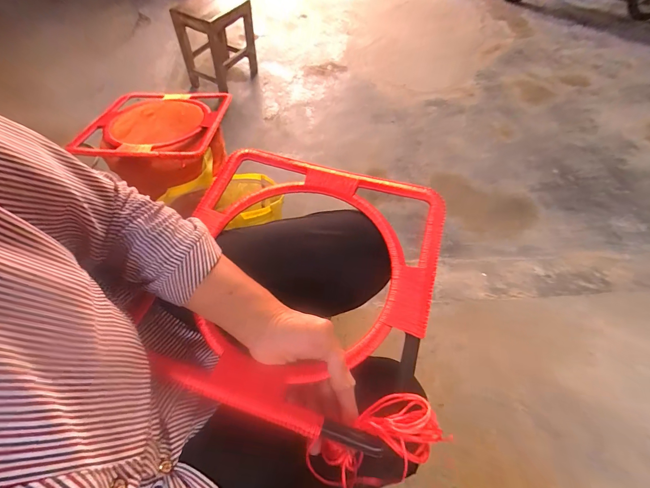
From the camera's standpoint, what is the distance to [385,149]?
48.95 inches

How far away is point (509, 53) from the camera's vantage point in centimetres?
166.9

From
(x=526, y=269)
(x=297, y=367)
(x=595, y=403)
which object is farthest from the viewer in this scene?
(x=526, y=269)

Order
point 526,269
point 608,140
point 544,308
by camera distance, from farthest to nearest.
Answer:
point 608,140 > point 526,269 > point 544,308

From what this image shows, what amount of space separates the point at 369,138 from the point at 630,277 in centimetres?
102.7

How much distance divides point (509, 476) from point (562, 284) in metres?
0.568

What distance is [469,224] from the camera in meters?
1.028

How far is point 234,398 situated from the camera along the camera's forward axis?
306mm

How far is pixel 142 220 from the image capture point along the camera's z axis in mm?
306

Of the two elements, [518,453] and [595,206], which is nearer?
[518,453]

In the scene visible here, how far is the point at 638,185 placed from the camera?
46.48 inches

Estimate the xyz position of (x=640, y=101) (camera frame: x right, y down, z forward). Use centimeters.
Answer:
(144.6, -65.2, 132.9)

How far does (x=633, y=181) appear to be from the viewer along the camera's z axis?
1.192 metres

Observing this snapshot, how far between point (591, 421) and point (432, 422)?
728mm

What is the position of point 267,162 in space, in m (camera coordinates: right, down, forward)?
(-0.093, -0.132, 0.464)

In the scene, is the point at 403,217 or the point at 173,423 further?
the point at 403,217

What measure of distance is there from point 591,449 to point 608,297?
445mm

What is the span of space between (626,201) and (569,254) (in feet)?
1.335

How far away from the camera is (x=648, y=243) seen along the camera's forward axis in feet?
3.410

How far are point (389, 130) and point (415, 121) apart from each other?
14.3cm

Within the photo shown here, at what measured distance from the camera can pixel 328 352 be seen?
0.945 ft

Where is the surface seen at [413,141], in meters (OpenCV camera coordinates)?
(0.382, -0.442, 1.243)

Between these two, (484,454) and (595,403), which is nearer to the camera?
(484,454)
